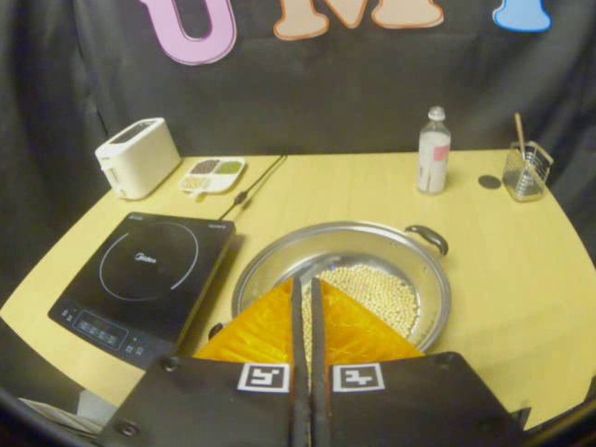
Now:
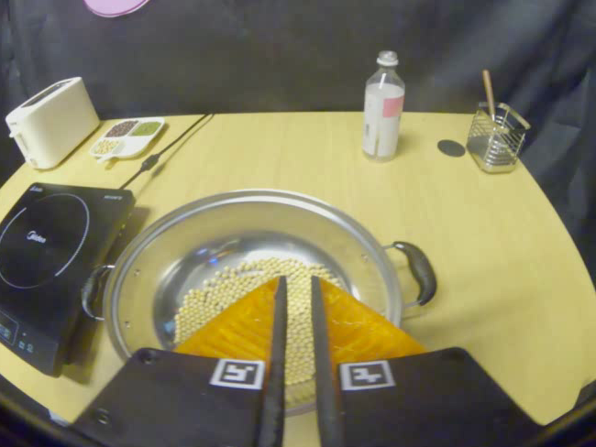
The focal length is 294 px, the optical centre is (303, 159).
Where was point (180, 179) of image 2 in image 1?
[267, 212]
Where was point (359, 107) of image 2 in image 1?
[414, 150]
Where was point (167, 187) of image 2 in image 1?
[256, 218]
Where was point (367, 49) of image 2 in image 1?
[418, 97]
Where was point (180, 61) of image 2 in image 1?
[258, 109]
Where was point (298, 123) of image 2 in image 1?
[362, 163]
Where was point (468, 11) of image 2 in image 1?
[501, 58]
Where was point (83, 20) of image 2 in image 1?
[161, 65]
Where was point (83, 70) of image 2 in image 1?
[163, 111]
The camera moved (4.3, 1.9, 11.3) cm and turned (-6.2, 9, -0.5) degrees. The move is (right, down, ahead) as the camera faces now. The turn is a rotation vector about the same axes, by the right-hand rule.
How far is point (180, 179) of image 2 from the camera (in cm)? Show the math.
In image 1: (267, 212)
Lens distortion: too large to triangulate
Depth ≈ 47.3 cm
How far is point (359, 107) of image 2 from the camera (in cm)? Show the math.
In image 1: (414, 150)
Lens distortion: too large to triangulate
Depth ≈ 62.4 cm
